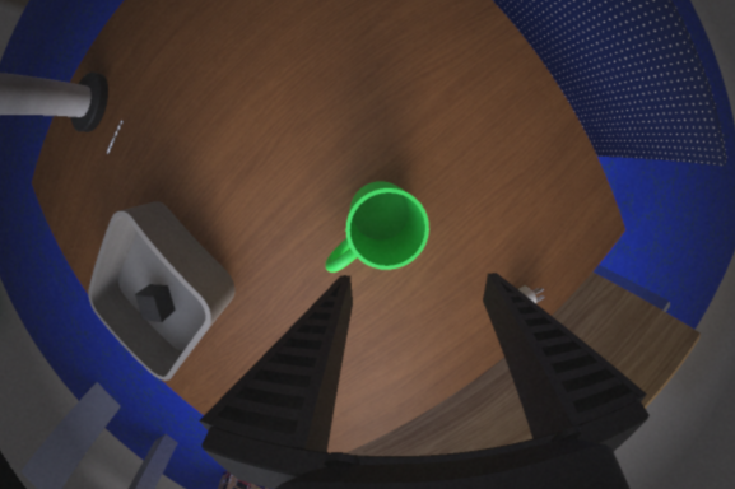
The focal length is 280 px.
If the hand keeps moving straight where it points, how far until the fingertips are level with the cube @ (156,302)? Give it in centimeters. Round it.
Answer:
11 cm
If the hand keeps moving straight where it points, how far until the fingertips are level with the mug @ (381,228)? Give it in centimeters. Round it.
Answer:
19 cm
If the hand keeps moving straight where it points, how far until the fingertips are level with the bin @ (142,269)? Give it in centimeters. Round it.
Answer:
14 cm
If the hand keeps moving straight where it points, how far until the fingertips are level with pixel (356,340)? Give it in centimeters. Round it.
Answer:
17 cm
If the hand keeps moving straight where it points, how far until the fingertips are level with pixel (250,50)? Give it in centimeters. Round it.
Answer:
20 cm
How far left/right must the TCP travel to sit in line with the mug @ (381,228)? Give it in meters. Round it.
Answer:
0.02 m left
